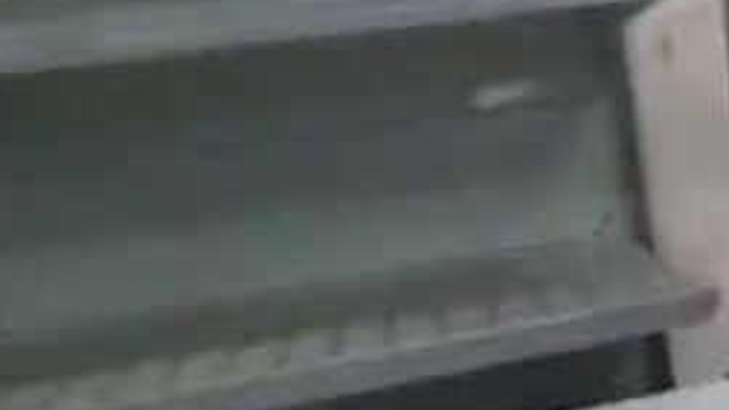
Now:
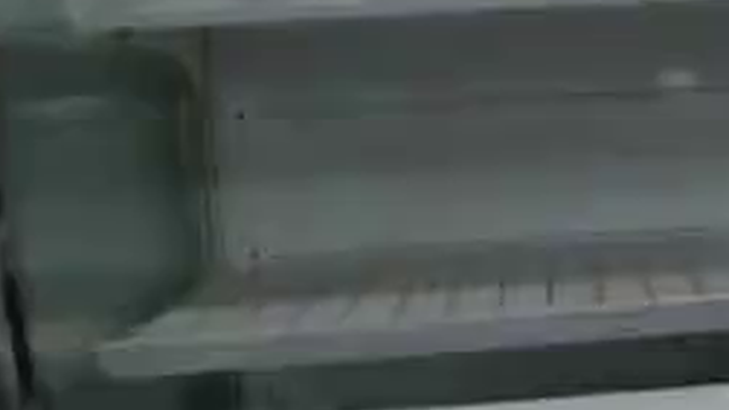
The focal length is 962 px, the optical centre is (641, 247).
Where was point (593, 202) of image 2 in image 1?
[384, 238]
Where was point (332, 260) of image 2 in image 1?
[95, 330]
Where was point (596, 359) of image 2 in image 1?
[404, 402]
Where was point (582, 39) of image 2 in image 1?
[353, 69]
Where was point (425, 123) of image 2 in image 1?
[188, 172]
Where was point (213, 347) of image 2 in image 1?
out of view
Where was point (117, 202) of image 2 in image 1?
out of view
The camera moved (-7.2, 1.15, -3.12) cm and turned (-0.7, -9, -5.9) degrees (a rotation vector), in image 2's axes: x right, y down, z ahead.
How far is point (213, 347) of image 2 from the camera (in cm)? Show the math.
Same point in image 1: out of view, so can't triangulate
Estimated depth: about 101.6 cm
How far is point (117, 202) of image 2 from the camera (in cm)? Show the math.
Same point in image 1: out of view, so can't triangulate
Estimated depth: about 111.2 cm
